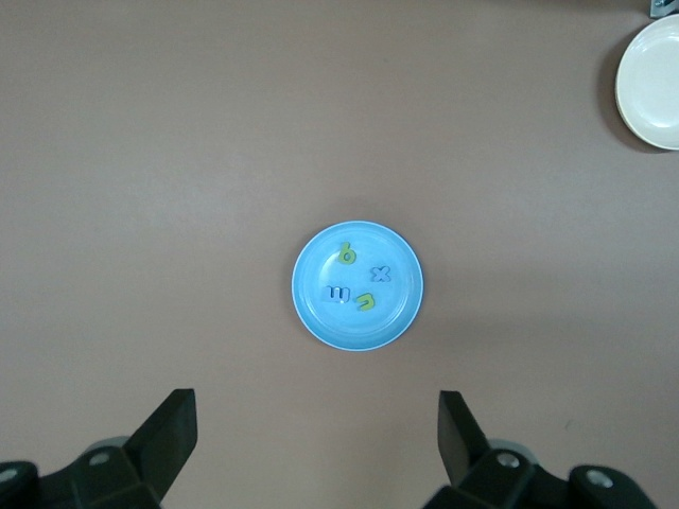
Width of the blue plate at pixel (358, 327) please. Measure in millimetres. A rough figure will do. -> 199 mm
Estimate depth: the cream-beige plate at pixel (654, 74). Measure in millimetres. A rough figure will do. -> 631 mm
